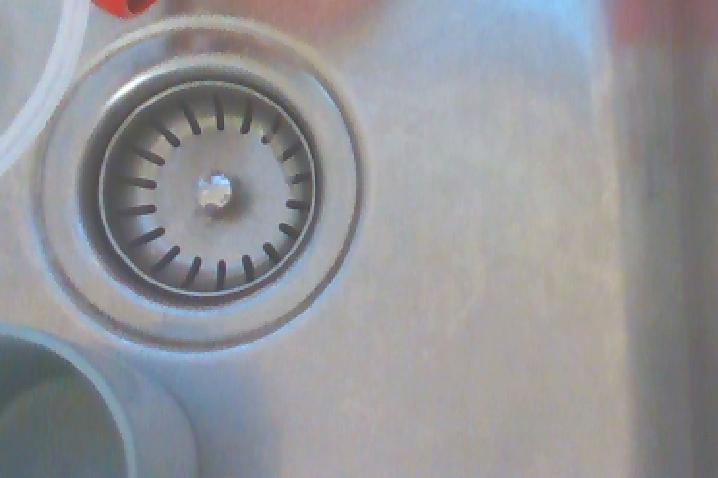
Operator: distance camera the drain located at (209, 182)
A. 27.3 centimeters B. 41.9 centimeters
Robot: B. 41.9 centimeters
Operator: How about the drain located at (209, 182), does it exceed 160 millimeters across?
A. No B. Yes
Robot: A. No
